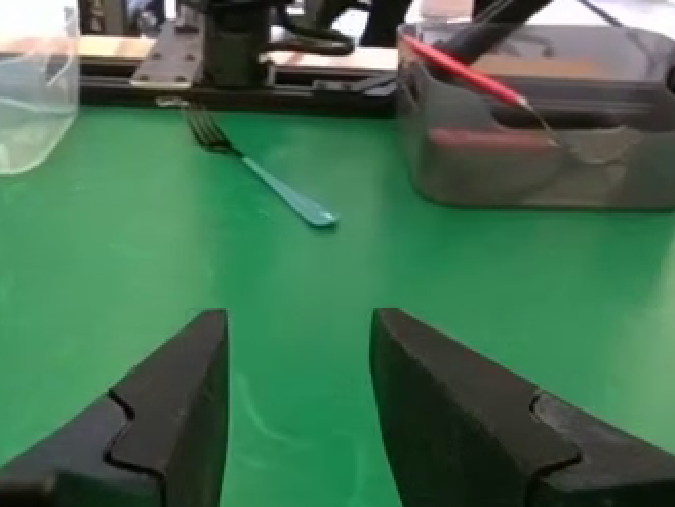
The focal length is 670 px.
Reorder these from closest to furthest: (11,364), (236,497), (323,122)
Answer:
(236,497) → (11,364) → (323,122)

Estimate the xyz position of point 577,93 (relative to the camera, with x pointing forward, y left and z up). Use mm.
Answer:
(559, -190, 129)

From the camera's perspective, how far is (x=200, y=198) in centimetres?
42.2

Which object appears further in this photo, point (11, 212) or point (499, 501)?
point (11, 212)

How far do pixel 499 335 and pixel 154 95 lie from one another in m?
0.340

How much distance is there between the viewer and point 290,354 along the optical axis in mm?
315

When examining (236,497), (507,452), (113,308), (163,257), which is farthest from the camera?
(163,257)

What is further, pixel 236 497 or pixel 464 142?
pixel 464 142

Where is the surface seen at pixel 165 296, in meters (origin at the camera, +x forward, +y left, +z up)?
(0.338, 0.090, -0.022)

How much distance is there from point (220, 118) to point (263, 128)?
1.51 inches

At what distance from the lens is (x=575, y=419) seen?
0.240 ft

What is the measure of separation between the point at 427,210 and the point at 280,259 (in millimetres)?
112

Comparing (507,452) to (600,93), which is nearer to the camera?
(507,452)

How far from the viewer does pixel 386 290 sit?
364 mm

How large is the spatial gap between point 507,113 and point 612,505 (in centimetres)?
47.0

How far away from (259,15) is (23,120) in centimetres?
19.9

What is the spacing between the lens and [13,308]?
12.47 inches

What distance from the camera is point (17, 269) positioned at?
13.44 inches

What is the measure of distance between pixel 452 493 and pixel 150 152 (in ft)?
1.397

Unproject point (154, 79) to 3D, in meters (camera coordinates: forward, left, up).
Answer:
(0.534, 0.153, 0.146)

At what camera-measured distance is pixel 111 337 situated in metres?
0.309

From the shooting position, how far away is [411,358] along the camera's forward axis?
0.090 meters

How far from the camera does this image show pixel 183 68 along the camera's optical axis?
1.839ft
